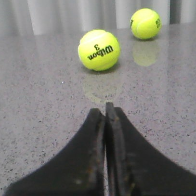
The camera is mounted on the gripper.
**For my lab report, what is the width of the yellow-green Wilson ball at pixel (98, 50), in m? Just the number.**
0.066

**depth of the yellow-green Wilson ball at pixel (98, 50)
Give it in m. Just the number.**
0.361

